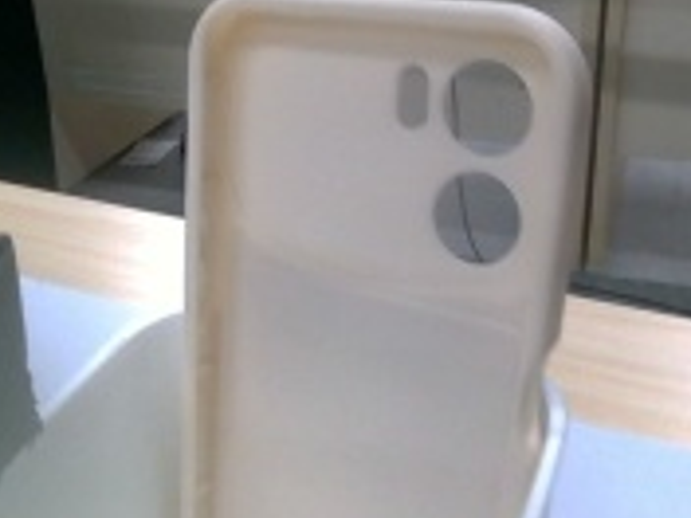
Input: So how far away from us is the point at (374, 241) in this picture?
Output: The camera's distance to the point at (374, 241) comes out to 17.4cm.
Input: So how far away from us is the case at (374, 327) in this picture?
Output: The camera's distance to the case at (374, 327) comes out to 17.9cm.
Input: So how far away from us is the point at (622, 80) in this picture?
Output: The camera's distance to the point at (622, 80) comes out to 132.1cm.
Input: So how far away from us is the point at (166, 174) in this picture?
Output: The camera's distance to the point at (166, 174) comes out to 179.8cm.
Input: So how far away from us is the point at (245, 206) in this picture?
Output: The camera's distance to the point at (245, 206) comes out to 18.5cm.
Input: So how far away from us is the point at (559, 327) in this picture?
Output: The camera's distance to the point at (559, 327) comes out to 16.2cm.
